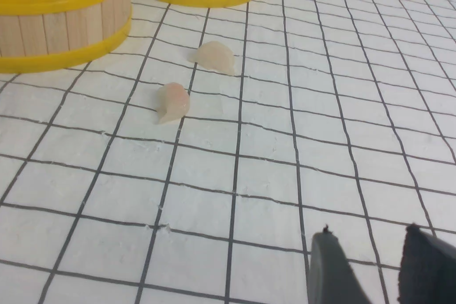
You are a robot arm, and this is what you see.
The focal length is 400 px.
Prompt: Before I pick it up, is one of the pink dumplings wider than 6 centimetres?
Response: No.

